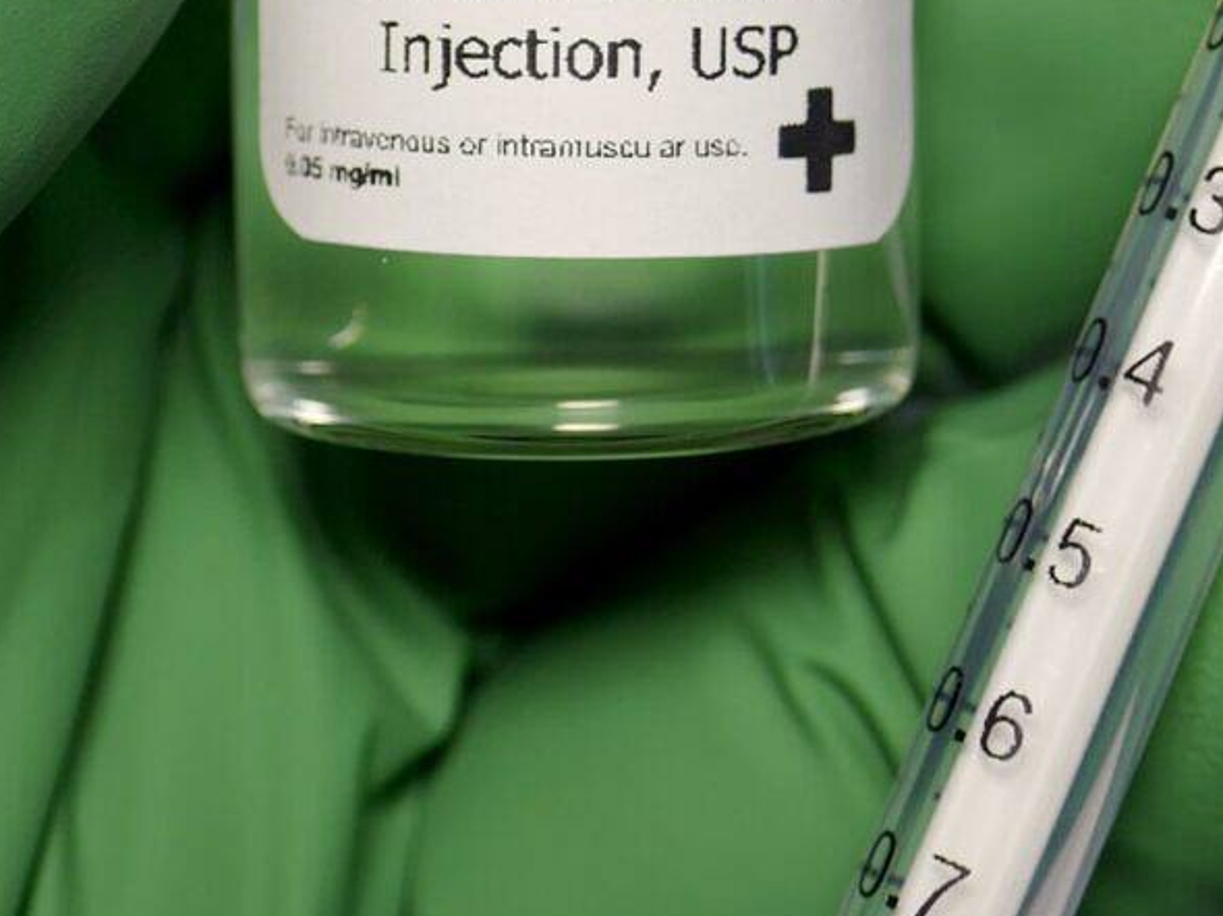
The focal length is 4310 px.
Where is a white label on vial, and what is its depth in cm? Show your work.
Pixel: (583, 38)
Edge pixels: (260, 34), (906, 48)
Size in pixels = sqrt((906 - 260)^2 + (48 - 34)^2) = 646 px
Real size ≈ 2.1 cm
Distance from the camera = focal length * real size / size in pixels = 4310 * 2.1 / 646 = 14.0 cm
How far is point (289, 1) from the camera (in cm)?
14.2
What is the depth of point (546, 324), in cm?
14.1
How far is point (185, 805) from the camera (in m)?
0.159
